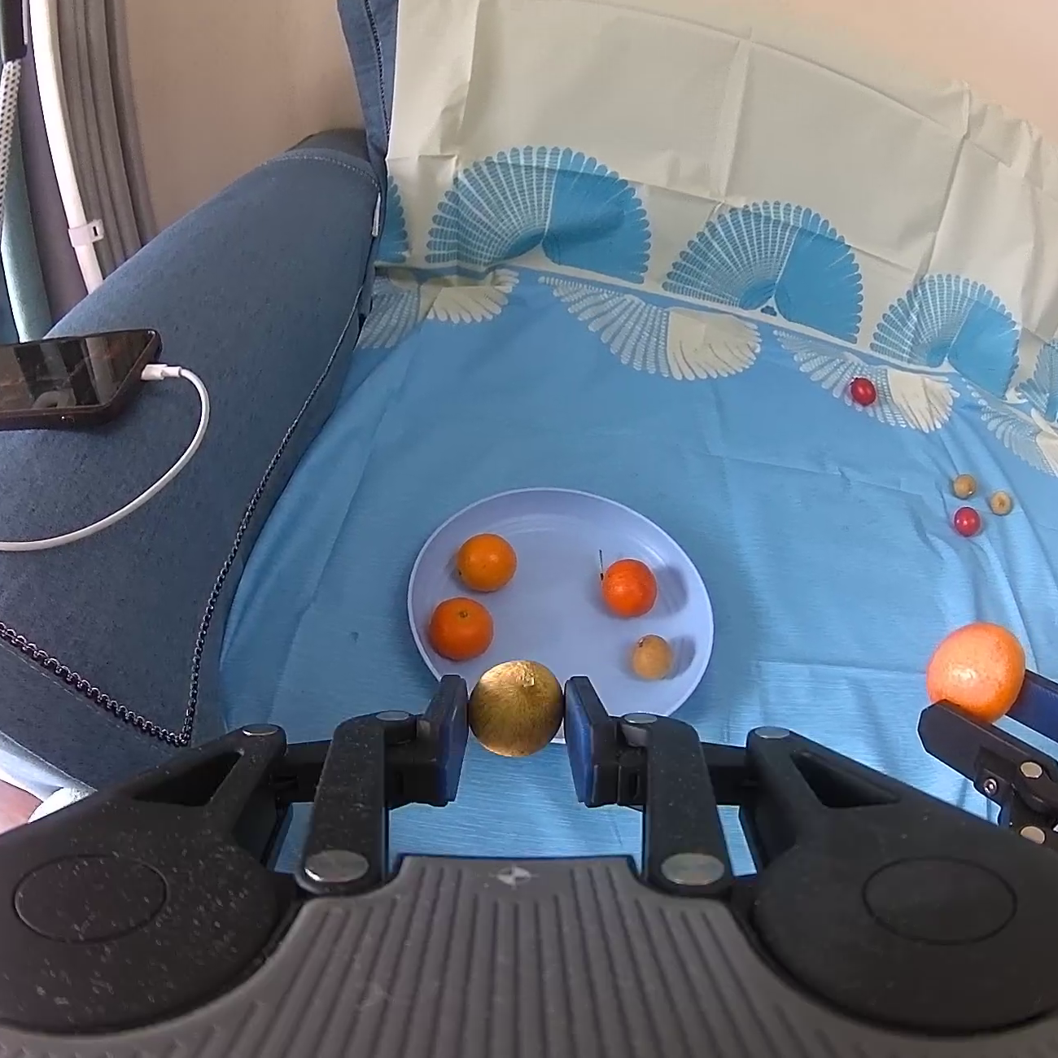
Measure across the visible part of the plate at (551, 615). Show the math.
True size ≈ 19.8 cm
Opposite edges: (412, 570), (713, 623)
Size in the image = √((713 − 412)² + (623 − 570)²) = 306 px
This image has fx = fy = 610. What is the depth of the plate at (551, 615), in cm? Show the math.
Distance from the camera = focal length × true size ÷ size in the image = 610 × 19.8 ÷ 306 = 39.5 cm
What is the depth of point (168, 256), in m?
0.37
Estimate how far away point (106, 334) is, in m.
0.28
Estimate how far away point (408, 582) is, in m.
0.40
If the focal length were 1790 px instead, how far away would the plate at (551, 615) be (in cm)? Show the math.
Distance from the camera = focal length × true size ÷ size in the image = 1790 × 19.8 ÷ 306 = 115.8 cm
